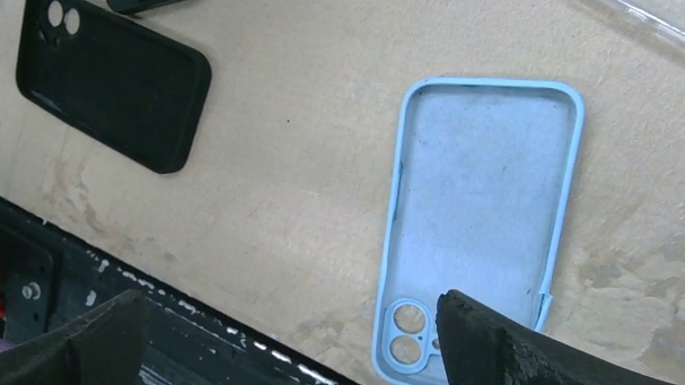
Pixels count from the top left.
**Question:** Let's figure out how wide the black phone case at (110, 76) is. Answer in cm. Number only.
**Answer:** 7.8

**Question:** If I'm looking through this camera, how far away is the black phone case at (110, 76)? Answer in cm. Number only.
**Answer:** 30.7

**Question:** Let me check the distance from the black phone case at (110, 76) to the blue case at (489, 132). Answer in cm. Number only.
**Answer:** 22.9

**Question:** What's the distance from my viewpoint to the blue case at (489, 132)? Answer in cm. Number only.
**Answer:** 22.1

